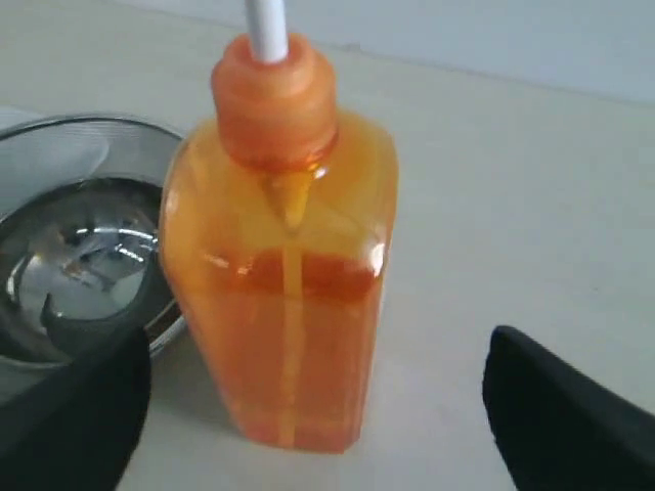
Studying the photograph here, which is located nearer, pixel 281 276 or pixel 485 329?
pixel 281 276

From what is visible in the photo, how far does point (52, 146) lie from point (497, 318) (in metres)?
0.342

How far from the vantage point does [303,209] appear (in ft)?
0.527

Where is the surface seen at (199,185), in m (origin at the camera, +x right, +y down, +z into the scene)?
(-0.042, -0.013, 0.166)

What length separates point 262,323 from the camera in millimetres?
179

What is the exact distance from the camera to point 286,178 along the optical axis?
161 mm

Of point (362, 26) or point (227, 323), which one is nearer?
point (227, 323)

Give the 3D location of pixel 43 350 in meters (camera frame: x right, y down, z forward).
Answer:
(-0.160, 0.071, 0.289)

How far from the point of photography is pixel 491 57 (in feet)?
1.647

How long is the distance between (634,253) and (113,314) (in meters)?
0.373

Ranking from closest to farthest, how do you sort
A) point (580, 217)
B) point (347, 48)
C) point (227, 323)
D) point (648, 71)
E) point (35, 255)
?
point (227, 323), point (35, 255), point (580, 217), point (648, 71), point (347, 48)

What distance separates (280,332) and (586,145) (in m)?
0.386

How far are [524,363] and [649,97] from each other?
49.5 centimetres

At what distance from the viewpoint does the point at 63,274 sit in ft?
1.073

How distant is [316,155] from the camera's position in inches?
6.42

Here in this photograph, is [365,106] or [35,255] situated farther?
[365,106]

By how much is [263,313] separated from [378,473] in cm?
17.4

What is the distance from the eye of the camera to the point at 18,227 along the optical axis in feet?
1.050

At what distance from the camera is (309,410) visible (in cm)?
24.3

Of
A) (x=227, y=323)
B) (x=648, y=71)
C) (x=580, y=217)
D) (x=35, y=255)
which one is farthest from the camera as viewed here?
(x=648, y=71)

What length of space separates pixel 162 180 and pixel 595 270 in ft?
1.070

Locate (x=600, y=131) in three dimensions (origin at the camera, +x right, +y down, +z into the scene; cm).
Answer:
(25.1, -8.6, 46.8)

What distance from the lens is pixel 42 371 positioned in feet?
0.866
